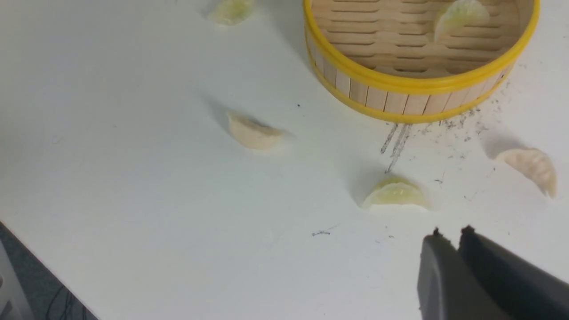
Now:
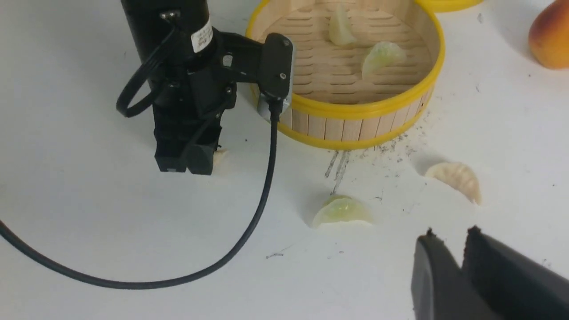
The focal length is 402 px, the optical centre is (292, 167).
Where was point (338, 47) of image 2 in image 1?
[410, 0]
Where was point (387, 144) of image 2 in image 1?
[455, 119]
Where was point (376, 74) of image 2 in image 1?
[451, 35]
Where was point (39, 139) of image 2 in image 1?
[93, 91]
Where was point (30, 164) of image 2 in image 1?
[85, 117]
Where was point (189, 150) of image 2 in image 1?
moved
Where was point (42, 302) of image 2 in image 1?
[99, 258]
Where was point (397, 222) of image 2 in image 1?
[455, 210]
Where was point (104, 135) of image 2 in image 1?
[155, 91]
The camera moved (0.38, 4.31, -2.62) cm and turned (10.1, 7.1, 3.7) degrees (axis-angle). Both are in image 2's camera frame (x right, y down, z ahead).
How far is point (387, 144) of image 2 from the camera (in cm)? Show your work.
Same point in image 1: (455, 119)
Lens distortion: small
With the camera's turn undone = (455, 119) rotated by (-10.1, -7.1, -3.7) degrees = (397, 182)
Disparity in y = 182 - 144 = 38 px
Pixels from centre = 182 - 167 = 15 px
Depth = (focal length * move down - pixels from centre * move ahead) / disparity = (402 * 4.31 - 15 * (-2.62)) / 38 = (1732.62 - (-39.3)) / 38 = 1771.92 / 38 = 46.6 cm
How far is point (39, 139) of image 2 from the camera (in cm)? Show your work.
Same point in image 1: (93, 91)
Lens distortion: small
With the camera's turn undone = (93, 91) rotated by (-10.1, -7.1, -3.7) degrees = (28, 175)
Disparity in y = 175 - 139 = 36 px
Pixels from centre = 175 - 167 = 8 px
Depth = (focal length * move down - pixels from centre * move ahead) / disparity = (402 * 4.31 - 8 * (-2.62)) / 36 = (1732.62 - (-20.96)) / 36 = 1753.58 / 36 = 48.7 cm
